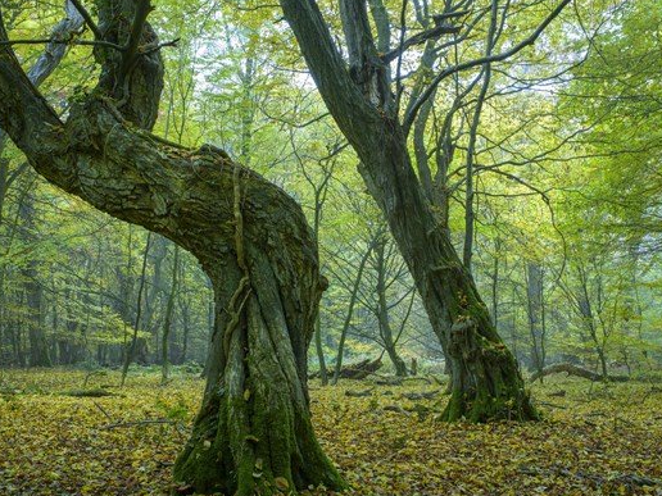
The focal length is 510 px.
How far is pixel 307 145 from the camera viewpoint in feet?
42.5

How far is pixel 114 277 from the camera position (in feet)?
69.8

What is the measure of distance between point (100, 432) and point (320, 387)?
20.1ft

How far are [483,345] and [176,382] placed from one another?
8173 mm

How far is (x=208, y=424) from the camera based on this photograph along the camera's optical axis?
2.89m

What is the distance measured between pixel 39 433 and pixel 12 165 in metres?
9.94

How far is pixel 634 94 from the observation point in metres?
7.28

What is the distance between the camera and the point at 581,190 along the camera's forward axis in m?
9.16

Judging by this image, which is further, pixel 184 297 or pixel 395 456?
pixel 184 297

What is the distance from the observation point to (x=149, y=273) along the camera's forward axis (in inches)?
854

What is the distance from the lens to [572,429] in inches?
200

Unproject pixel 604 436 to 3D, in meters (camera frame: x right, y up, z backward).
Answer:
(2.59, -1.78, -4.80)

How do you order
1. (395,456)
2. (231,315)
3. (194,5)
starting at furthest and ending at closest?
(194,5) > (395,456) > (231,315)

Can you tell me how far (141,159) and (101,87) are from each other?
1026mm

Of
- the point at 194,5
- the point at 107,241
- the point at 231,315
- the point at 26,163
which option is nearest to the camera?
the point at 231,315

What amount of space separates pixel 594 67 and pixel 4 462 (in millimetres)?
8216

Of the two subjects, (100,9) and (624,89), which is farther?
(624,89)

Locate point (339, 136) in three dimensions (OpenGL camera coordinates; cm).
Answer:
(18, 241, -1103)

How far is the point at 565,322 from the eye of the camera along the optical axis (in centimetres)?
2127

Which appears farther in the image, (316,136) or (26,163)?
(316,136)

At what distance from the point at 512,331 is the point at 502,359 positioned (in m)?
12.8

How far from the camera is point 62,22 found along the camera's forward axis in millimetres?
7318

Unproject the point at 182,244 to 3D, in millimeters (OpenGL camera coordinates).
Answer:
(-926, 24, -3201)
